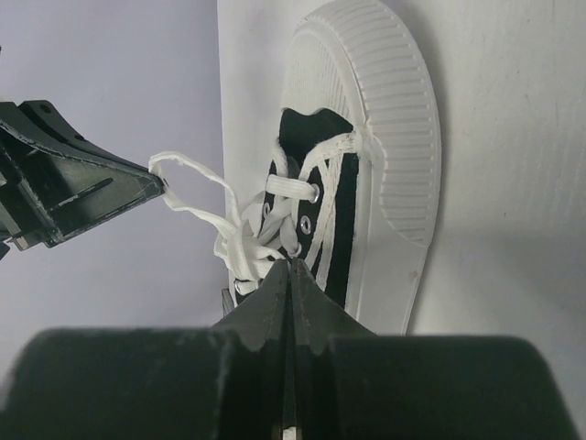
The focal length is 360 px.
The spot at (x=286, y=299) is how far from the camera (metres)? 0.100 metres
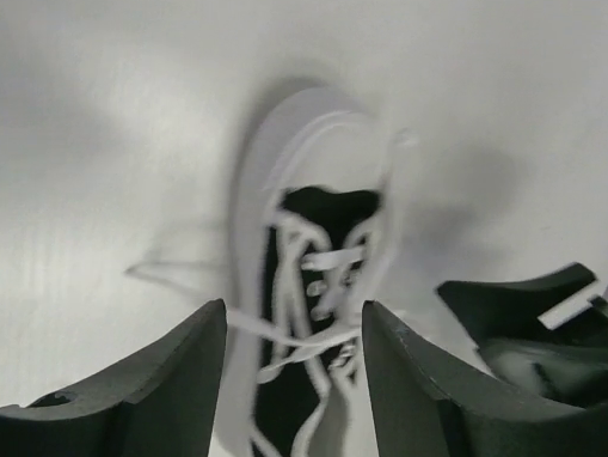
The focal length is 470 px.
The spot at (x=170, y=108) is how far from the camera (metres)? 0.225 metres
